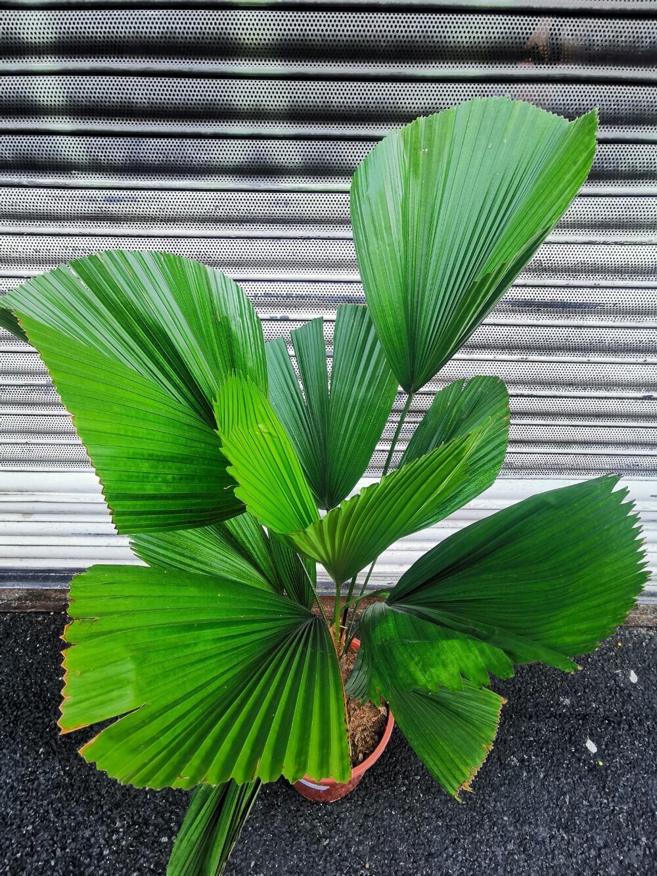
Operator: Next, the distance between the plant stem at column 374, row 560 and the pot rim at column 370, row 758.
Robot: 43.9 centimeters.
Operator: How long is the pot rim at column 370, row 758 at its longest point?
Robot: 23.3 centimeters.
